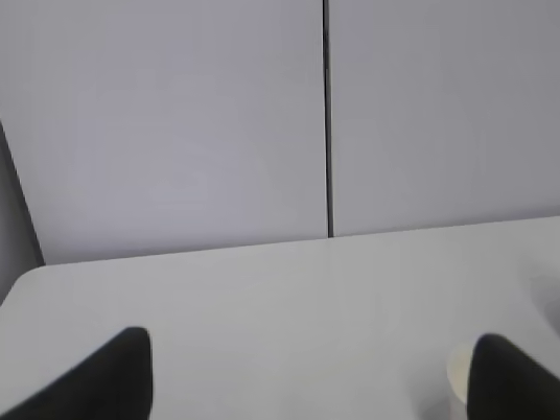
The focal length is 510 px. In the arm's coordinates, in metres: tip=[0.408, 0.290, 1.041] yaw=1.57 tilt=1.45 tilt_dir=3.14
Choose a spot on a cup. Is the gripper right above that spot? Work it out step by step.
Cup: pixel (458, 409)
Spot straight below the gripper: below the image
Gap right in the image ≈ 0.101 m
Gap up in the image ≈ 0.171 m
Image right, in the arm's axes = (cos(yaw), sin(yaw)) = (cos(1.57), sin(1.57)) = (0.001, 1.000)
Image up, in the arm's axes = (-sin(yaw), cos(yaw)) = (-1.000, 0.001)
Move = gap right · image right + gap up · image up = 0.101 · (0.001, 1.000) + 0.171 · (-1.000, 0.001) = (-0.171, 0.101) m
Goal = tip + move = (0.408, 0.290) + (-0.171, 0.101) = (0.237, 0.391) m
Distance to move = √((-0.171)² + 0.101²) = 0.199 m
Lined up (within 0.02 m)? 0.199 ≥ 0.02, so no
